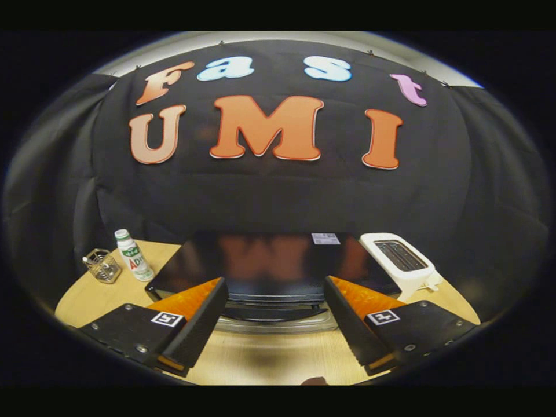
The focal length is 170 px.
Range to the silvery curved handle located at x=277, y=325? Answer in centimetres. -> 24.4 cm.
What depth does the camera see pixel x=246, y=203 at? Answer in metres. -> 0.623 m.
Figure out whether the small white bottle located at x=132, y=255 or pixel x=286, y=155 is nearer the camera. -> The small white bottle located at x=132, y=255.
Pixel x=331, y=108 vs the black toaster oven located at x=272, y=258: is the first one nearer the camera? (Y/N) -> N.
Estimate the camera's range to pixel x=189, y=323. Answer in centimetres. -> 6.5 cm.
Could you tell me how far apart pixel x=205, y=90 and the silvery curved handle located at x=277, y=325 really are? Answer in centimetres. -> 77.0 cm.
